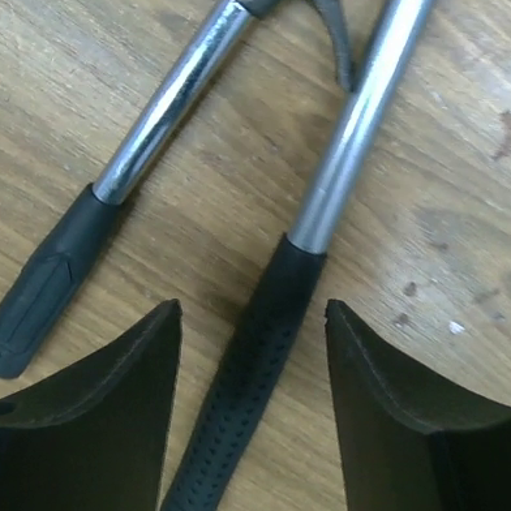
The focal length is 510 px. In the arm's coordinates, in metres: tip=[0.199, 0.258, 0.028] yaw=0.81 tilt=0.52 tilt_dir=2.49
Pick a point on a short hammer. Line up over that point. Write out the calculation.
Short hammer: pixel (133, 159)
Spot straight below the gripper: (255, 301)
Gap right in the picture ≈ -0.032 m
Gap up in the picture ≈ 0.044 m
Picture right, in the arm's axes = (cos(yaw), sin(yaw)) = (cos(0.81), sin(0.81)) = (0.689, 0.724)
Picture up, in the arm's axes = (-sin(yaw), cos(yaw)) = (-0.724, 0.689)
Move = gap right × picture right + gap up × picture up = -0.032 × (0.689, 0.724) + 0.044 × (-0.724, 0.689) = (-0.054, 0.007) m
New position = tip + move = (0.199, 0.258) + (-0.054, 0.007) = (0.145, 0.265) m
Length of the move = √((-0.054)² + 0.007²) = 0.054 m
Lined up already (within 0.02 m)? 0.054 ≥ 0.02, so no
